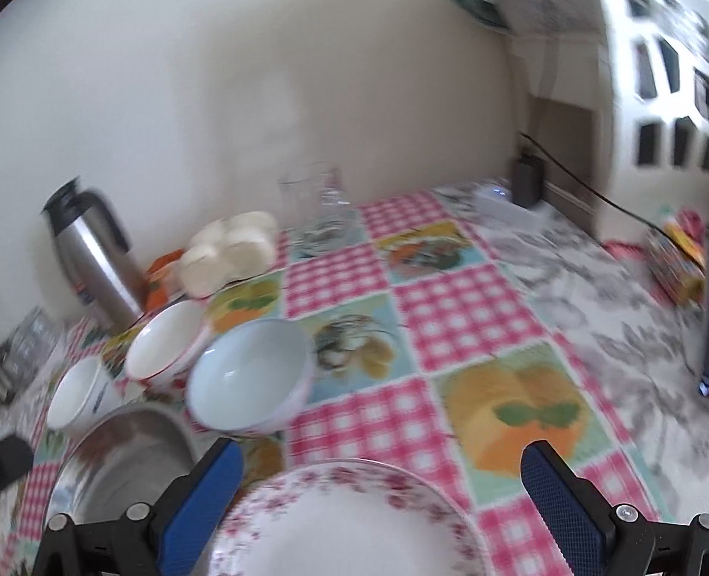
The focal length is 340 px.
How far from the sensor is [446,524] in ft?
0.506

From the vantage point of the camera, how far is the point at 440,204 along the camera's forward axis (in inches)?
19.94

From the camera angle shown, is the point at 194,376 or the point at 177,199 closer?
the point at 194,376

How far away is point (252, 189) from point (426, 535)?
1.902ft

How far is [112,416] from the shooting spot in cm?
24.1

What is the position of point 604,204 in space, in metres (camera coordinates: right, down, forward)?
(0.311, -0.122, 0.331)

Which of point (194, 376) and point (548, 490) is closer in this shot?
point (548, 490)

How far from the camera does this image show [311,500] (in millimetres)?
194

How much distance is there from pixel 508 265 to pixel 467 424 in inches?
8.21

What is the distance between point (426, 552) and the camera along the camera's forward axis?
153 millimetres

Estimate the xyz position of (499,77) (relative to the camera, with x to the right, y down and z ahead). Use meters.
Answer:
(0.253, -0.405, 0.491)

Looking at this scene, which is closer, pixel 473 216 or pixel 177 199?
pixel 473 216

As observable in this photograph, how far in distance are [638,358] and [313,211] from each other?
412 mm

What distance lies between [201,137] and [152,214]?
0.589 ft

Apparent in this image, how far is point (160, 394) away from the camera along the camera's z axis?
0.332m

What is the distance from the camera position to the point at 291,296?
1.329ft

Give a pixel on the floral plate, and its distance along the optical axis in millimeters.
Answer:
(346, 563), 160 millimeters

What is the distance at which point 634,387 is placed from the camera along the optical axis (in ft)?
0.644
